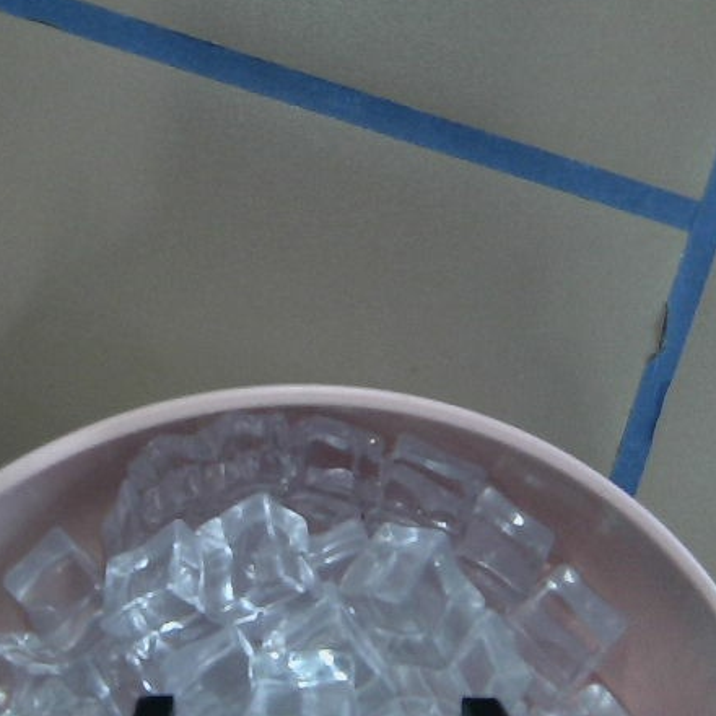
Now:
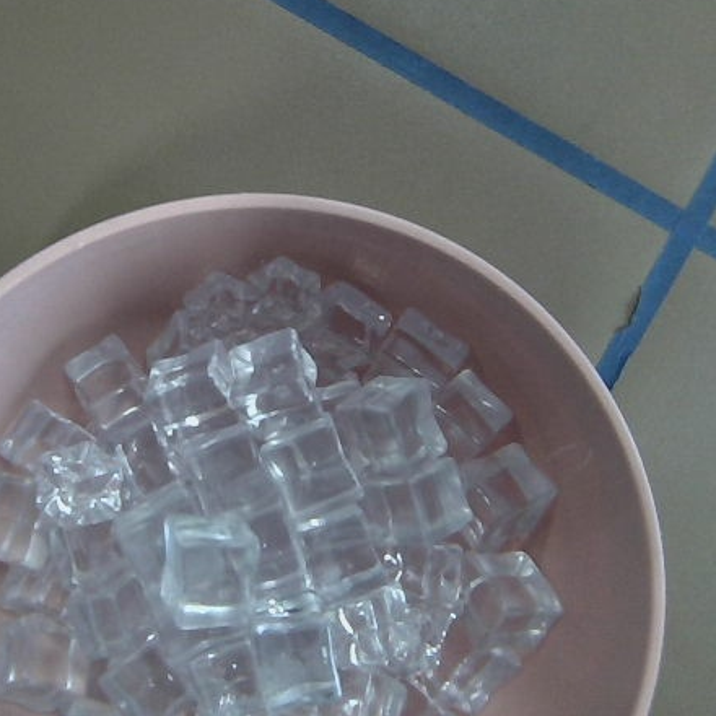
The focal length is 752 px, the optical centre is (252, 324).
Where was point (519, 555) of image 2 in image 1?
[595, 687]
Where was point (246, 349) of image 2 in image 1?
[215, 525]
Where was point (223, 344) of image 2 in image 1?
[185, 522]
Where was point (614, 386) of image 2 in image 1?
[656, 426]
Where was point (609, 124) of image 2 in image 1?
[593, 120]
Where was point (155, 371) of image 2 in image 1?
[113, 570]
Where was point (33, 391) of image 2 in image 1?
out of view
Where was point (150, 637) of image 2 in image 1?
out of view
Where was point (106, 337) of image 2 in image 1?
[47, 534]
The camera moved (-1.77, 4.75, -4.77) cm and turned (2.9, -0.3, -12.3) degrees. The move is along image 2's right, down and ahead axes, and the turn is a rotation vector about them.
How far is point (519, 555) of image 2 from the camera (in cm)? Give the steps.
In image 1: (595, 687)
Lens distortion: small
Corrected for the turn = (595, 687) rotated by (-2.9, 0.3, 12.3) degrees = (518, 804)
Disparity in y = 804 − 555 = 249 px
Pixels from centre = 804 − 324 = 480 px
Depth = (focal length × move down − pixels from centre × move ahead) ÷ disparity = (752 × 4.75 − 480 × (-4.77)) ÷ 249 = (3572 − (-2289.6)) ÷ 249 = 5861.6 ÷ 249 = 23.5 cm
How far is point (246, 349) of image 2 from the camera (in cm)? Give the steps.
In image 1: (215, 525)
Lens distortion: small
Corrected for the turn = (215, 525) rotated by (-2.9, 0.3, 12.3) degrees = (172, 554)
Disparity in y = 554 − 349 = 205 px
Pixels from centre = 554 − 324 = 230 px
Depth = (focal length × move down − pixels from centre × move ahead) ÷ disparity = (752 × 4.75 − 230 × (-4.77)) ÷ 205 = (3572 − (-1097.1)) ÷ 205 = 4669.1 ÷ 205 = 22.8 cm
